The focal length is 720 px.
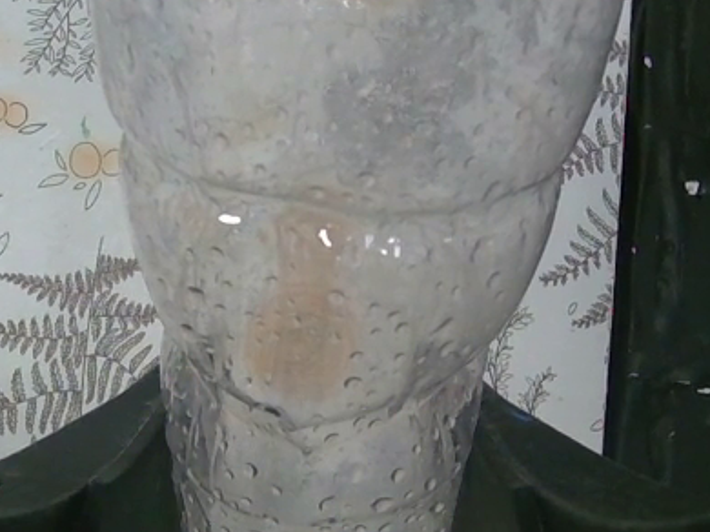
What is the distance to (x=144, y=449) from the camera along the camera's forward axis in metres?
0.085

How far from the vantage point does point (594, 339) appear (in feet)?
0.866

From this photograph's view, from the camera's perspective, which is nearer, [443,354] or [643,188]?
[443,354]

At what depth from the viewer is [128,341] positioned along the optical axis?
24.1 cm

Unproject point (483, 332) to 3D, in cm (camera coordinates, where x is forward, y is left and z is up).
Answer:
(8.3, -1.5, -0.8)

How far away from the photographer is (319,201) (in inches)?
2.72

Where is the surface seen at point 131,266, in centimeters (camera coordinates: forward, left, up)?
(24.4, 7.7, 0.0)

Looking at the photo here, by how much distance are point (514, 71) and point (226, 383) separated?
45 mm

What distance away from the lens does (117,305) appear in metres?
0.242

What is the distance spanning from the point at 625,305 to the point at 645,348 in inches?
0.70

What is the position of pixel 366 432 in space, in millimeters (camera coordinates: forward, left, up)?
(82, -1, -19)

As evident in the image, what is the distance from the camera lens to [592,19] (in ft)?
0.234

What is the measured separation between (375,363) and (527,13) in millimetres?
38

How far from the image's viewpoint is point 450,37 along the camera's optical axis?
65mm

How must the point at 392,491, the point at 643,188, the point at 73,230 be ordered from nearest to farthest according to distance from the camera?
the point at 392,491 < the point at 73,230 < the point at 643,188

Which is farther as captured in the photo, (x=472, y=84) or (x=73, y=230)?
(x=73, y=230)

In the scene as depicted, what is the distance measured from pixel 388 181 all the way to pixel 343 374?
22 millimetres

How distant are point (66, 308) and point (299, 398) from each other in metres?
0.186

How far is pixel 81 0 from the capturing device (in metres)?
0.253

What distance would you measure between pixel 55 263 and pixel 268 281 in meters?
0.193

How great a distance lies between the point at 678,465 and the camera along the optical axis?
26.7cm

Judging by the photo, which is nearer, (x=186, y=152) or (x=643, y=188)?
(x=186, y=152)

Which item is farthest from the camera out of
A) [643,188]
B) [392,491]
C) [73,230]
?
[643,188]
